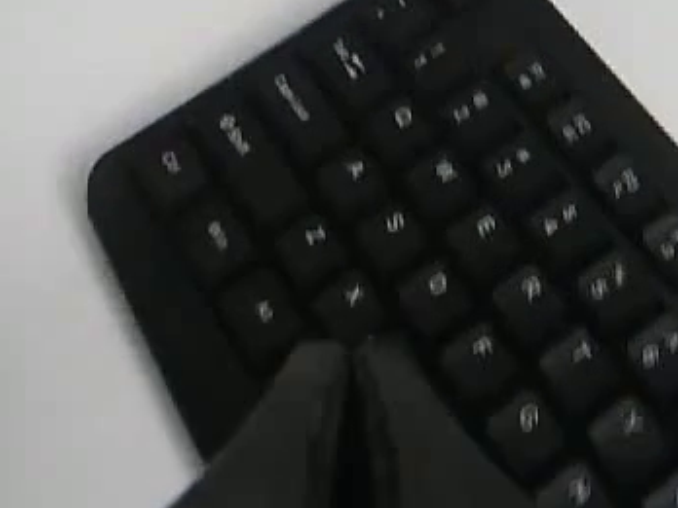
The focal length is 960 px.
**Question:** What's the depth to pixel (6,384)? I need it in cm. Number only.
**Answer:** 25.7

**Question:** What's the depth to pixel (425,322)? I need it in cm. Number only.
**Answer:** 23.8

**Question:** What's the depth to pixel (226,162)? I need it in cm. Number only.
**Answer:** 25.6

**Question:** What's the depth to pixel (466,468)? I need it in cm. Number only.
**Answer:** 8.6

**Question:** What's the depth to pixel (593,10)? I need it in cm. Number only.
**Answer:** 27.8

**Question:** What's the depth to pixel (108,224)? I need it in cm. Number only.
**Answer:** 26.0

